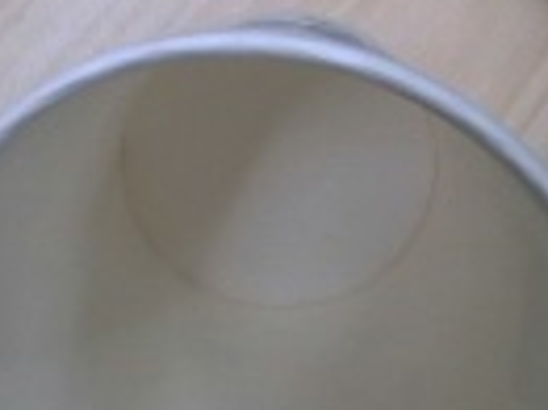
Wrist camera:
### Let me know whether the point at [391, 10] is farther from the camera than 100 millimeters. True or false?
true

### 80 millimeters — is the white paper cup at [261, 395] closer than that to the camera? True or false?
false

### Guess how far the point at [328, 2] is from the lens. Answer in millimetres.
approx. 205 millimeters

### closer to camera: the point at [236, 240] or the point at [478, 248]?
the point at [478, 248]

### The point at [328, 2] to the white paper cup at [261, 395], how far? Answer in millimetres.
approx. 109 millimeters

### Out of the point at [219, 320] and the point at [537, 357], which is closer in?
the point at [537, 357]

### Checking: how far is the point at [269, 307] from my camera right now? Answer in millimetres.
approx. 145 millimeters

